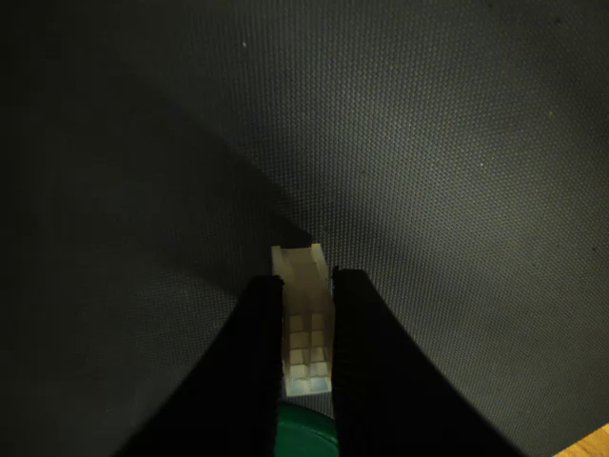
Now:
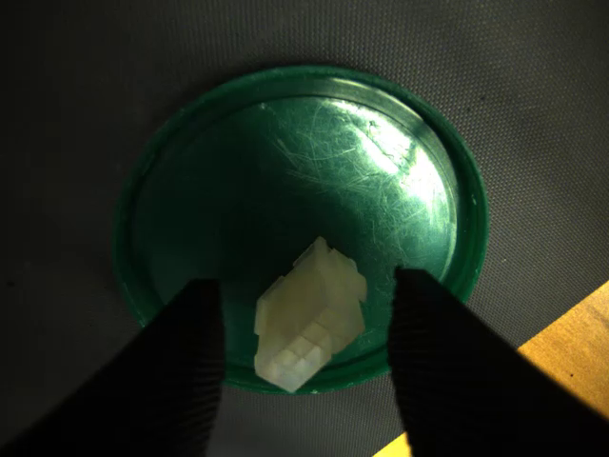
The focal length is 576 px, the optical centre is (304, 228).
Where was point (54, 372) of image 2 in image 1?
out of view
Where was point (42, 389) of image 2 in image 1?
out of view
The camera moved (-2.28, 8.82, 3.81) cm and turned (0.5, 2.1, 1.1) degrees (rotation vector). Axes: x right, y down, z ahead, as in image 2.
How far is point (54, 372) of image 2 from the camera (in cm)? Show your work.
Same point in image 1: out of view, so can't triangulate
Estimated depth ≈ 16.2 cm
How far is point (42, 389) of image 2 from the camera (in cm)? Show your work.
Same point in image 1: out of view, so can't triangulate
Estimated depth ≈ 16.5 cm
